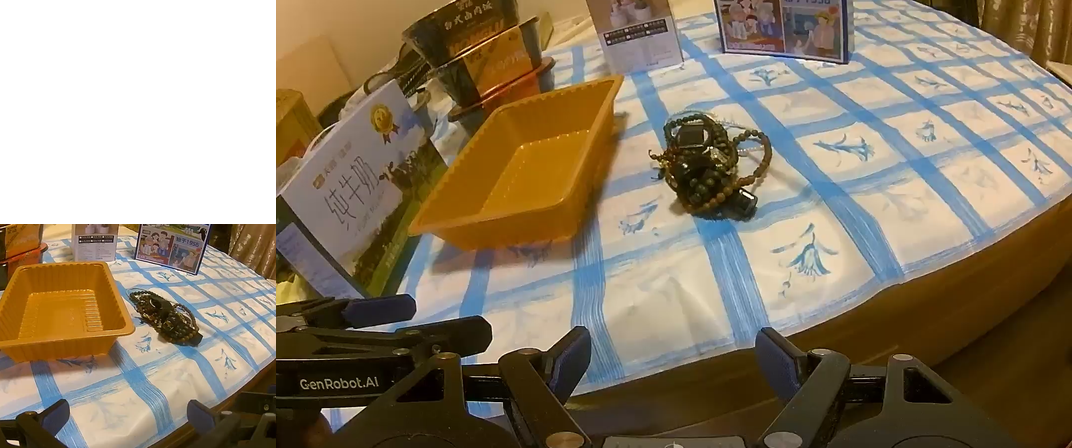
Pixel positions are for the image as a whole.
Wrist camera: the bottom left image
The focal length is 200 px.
**Question:** Could you estimate how much farther the surface at (213, 280) is from the camera than the empty orange tray at pixel (58, 309)?
**Answer:** 26.9 cm

**Question:** Could you estimate how much farther the surface at (61, 301) is from the camera than the surface at (195, 406)?
**Answer:** 28.1 cm

**Question:** Please report the distance between the lens and the surface at (116, 395).
**Answer:** 25.7 cm

**Question:** Between the surface at (75, 364) and the empty orange tray at pixel (58, 309), what's the distance?
**Answer:** 15.4 cm

**Question:** Estimate the true distance between the surface at (116, 395) and the surface at (7, 325).
**Answer:** 20.8 cm

**Question:** Please give distance of the surface at (170, 374) from the surface at (213, 280).
**Answer:** 49.2 cm

